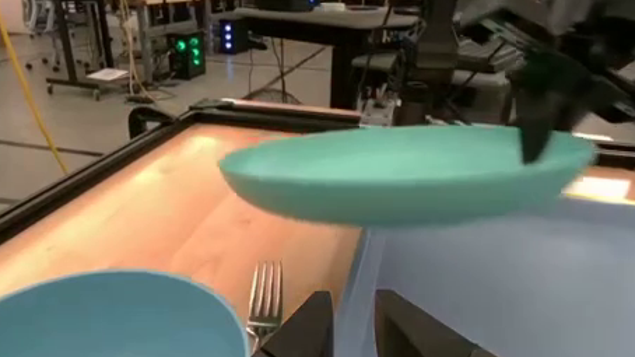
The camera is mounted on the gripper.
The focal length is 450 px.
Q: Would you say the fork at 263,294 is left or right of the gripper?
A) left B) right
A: A
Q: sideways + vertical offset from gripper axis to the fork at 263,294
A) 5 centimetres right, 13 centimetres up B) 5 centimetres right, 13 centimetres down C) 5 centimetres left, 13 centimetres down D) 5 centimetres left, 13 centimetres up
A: C
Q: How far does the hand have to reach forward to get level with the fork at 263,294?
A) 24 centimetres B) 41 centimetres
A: A
